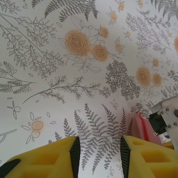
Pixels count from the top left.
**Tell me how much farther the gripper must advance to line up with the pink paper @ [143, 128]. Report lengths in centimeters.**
14.2

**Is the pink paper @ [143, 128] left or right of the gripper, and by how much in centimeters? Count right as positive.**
8.4

